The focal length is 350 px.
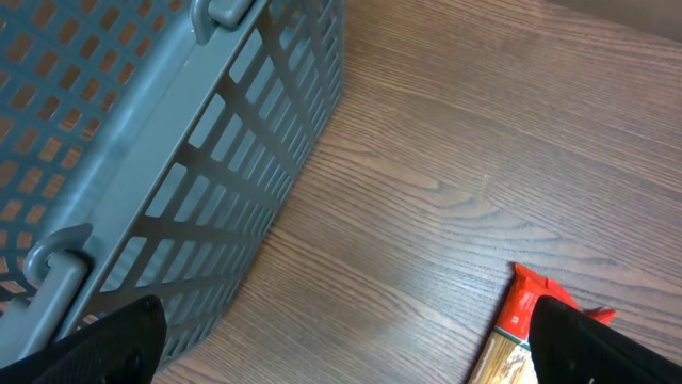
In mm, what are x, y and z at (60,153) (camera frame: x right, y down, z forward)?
(-283, -40, 343)

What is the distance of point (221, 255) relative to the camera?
262 mm

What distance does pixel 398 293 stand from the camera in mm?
356

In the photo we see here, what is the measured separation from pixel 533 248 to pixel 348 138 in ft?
0.74

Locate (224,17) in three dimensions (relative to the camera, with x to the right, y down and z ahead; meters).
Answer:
(-0.047, -0.070, 0.137)

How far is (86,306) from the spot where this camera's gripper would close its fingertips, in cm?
9.8

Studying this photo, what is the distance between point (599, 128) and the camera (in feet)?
1.20

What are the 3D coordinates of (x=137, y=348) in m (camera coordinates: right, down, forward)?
(-0.050, 0.038, 0.083)

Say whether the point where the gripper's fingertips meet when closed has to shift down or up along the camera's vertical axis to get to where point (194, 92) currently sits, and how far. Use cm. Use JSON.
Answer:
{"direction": "up", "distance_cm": 7.4}

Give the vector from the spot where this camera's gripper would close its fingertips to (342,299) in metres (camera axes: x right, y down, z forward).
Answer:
(0.000, 0.077, 0.267)

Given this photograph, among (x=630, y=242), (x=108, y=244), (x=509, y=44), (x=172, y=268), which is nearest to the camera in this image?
(x=108, y=244)

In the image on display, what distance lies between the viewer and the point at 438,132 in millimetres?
385

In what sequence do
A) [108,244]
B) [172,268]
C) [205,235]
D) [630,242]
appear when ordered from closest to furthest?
[108,244]
[172,268]
[205,235]
[630,242]

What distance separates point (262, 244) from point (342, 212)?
0.10 meters

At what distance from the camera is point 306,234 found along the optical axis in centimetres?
37.9

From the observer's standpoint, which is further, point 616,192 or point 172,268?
point 616,192

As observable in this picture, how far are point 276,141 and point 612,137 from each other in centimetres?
35.2

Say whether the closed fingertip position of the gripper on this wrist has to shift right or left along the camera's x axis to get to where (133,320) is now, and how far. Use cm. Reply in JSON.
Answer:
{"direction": "left", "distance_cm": 4.9}

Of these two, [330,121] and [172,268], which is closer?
[172,268]

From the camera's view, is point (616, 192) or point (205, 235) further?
point (616, 192)

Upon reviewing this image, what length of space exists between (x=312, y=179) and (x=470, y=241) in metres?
0.18

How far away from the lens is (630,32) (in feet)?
1.26

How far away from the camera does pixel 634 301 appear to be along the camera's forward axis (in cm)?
33.1

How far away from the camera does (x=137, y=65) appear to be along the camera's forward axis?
38.0 cm

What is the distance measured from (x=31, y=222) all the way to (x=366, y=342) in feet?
1.18

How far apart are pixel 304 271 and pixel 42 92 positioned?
291mm

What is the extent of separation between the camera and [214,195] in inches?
8.01
